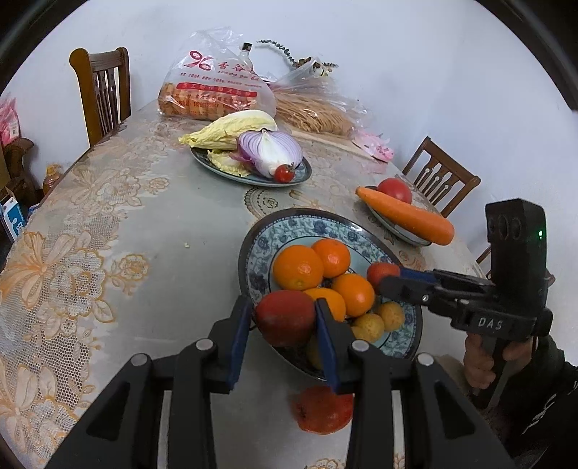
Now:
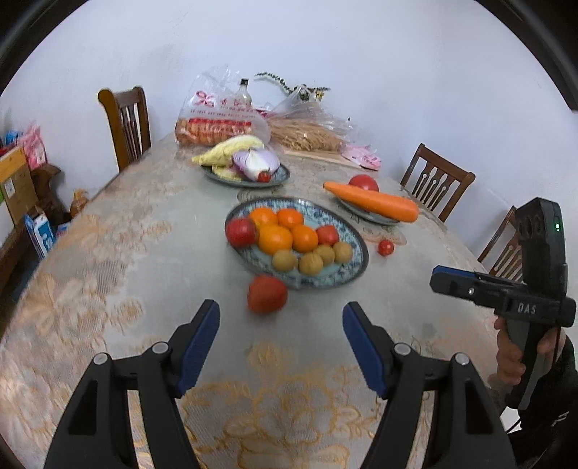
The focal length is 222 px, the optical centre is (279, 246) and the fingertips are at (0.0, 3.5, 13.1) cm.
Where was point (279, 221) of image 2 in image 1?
[326, 264]
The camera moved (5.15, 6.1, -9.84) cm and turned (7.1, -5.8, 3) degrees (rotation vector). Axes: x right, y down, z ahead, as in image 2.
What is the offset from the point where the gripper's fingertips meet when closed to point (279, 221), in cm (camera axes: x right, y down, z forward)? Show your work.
Same point in image 1: (326, 264)
Lens distortion: small
With the camera's turn undone = (326, 264) rotated by (-7.1, 5.8, -3) degrees = (353, 290)
Shift in x = 353 - 279 = 74 px
Pixels from centre = 353 - 279 = 74 px
Depth = (focal length × move right - pixels from centre × move ahead) / shift = (222 × 5.15 - 74 × (-9.84)) / 74 = (1143.3 - (-728.16)) / 74 = 1871.46 / 74 = 25.3 cm
Right of the camera = (x - centre x) × depth / focal length = (279 - 279) × 25.3 / 222 = 0.0 cm
Down from the camera = (y - centre y) × depth / focal length = (221 - 246) × 25.3 / 222 = -2.8 cm
From the fingertips = (right, down, depth) - fingertips = (0.0, -2.8, 25.3) - (0.0, 3.5, 13.1) = (0.0, -6.3, 12.2) cm
Between the fingers? no
